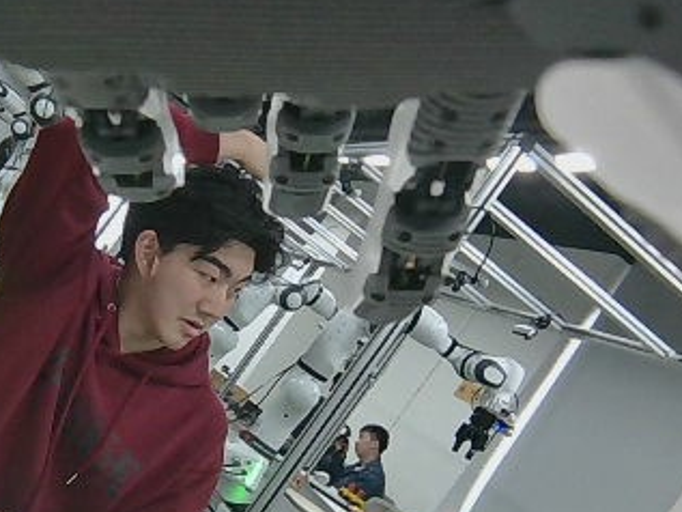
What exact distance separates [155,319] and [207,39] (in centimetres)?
127.1

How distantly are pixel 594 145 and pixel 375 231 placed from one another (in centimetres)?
13.4

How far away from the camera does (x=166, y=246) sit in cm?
133.3

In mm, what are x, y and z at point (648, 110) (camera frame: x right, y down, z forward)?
(29, -14, 100)

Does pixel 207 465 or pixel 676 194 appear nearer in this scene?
pixel 676 194

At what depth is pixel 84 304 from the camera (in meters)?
1.359

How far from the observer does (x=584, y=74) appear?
0.336 ft

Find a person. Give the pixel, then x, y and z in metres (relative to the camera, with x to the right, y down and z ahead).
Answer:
(115, 401), at (-0.313, 0.202, 1.349)

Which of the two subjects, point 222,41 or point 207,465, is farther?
point 207,465

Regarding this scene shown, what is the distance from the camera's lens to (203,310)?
4.406 ft

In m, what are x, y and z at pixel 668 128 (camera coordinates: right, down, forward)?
(0.031, -0.012, 0.101)

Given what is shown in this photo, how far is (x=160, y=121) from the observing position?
220 mm

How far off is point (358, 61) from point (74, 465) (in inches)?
51.81

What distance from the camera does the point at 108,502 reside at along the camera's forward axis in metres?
1.329

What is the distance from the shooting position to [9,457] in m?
1.275

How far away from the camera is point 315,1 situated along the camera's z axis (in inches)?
3.79

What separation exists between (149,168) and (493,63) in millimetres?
133
